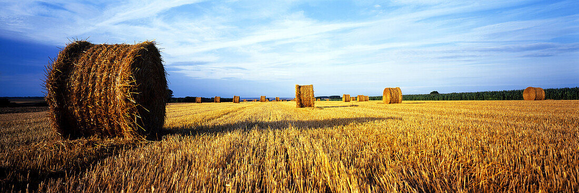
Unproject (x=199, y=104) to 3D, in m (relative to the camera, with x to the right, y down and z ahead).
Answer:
(-10.45, 0.91, 28.11)

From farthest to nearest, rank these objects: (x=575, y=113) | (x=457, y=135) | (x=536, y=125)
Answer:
1. (x=575, y=113)
2. (x=536, y=125)
3. (x=457, y=135)

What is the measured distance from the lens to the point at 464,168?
7.30 ft

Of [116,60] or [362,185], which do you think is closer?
[362,185]

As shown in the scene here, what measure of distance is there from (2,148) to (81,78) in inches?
51.9

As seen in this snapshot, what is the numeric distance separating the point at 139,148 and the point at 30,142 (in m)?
2.11

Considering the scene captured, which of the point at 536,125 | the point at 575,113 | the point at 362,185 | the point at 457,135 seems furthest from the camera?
the point at 575,113

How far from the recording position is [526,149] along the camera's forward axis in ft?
8.85

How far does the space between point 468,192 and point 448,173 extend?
0.34m

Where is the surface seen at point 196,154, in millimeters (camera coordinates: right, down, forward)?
(-1023, 644, 2674)

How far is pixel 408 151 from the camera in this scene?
2764 mm

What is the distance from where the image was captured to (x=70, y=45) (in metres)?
4.33

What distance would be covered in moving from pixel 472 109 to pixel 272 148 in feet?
36.3

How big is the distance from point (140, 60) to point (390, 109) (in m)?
10.9

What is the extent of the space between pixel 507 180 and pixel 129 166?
326cm

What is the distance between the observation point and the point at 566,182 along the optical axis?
1781mm

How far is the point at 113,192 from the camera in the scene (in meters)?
1.77

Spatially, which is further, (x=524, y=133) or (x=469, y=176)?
(x=524, y=133)

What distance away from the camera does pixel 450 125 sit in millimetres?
4895

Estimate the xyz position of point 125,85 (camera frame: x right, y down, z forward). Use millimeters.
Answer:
(-2491, -168, 3688)

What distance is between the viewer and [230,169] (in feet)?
7.33

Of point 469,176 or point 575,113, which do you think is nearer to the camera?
point 469,176

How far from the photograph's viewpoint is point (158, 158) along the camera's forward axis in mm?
2646
